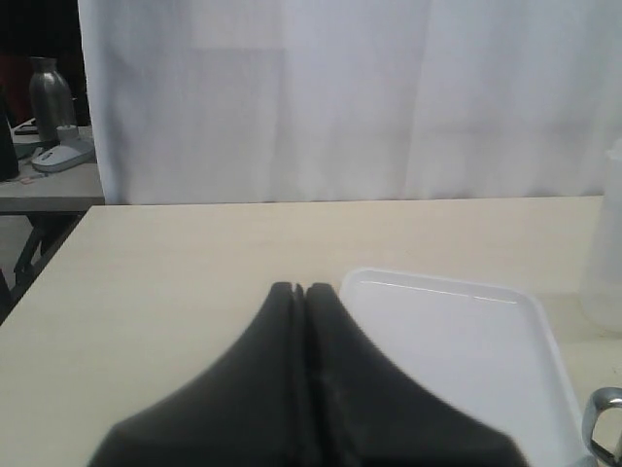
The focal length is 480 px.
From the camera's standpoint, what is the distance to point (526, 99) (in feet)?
2.18

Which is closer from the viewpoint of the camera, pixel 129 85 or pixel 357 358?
pixel 357 358

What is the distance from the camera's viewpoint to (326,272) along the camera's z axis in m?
0.55

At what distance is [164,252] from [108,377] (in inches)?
7.97

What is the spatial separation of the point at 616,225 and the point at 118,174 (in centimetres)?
59.9

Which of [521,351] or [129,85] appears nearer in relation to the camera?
[521,351]

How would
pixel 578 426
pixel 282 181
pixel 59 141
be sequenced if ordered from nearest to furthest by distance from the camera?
pixel 578 426
pixel 282 181
pixel 59 141

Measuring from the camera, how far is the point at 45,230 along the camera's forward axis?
1239mm

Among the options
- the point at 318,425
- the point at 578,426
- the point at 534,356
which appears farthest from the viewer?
the point at 534,356

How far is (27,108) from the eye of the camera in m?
1.36

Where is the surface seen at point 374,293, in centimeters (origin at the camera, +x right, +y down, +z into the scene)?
(7.0, 8.6, 50.6)

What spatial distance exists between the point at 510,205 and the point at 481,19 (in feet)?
0.87

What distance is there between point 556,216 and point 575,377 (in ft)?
1.07

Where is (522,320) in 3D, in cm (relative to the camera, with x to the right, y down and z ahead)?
(20.7, 10.5, 46.8)

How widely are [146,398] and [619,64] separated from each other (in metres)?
0.70

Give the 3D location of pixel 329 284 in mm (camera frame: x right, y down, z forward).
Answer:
(23, 80, 526)

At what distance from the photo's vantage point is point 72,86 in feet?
4.06

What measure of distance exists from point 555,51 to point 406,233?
0.31 meters

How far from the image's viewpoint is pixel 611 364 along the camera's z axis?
41.4 centimetres

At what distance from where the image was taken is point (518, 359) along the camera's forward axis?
421 mm

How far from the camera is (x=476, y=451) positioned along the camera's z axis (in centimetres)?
5.3

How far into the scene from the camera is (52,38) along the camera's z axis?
1.11 meters
